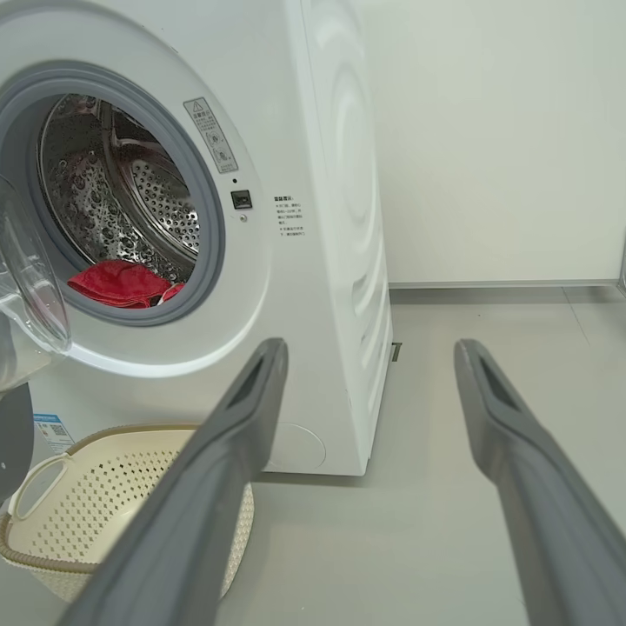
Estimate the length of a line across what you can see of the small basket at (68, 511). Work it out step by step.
Actual size ≈ 23.1 cm
Endpoints: (28, 568), (129, 427)
Size in pixels = sqrt((129 - 28)^2 + (568 - 427)^2) = 173 px
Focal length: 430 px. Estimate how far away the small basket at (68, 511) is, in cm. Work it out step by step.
Distance from the camera = focal length * actual size / size in pixels = 430 * 23.1 / 173 = 57.4 cm
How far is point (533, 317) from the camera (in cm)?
108.1
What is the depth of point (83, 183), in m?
0.633
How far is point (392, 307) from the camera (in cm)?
123.6
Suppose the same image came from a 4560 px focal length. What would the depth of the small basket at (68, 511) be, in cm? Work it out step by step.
Distance from the camera = focal length * actual size / size in pixels = 4560 * 23.1 / 173 = 608.9 cm
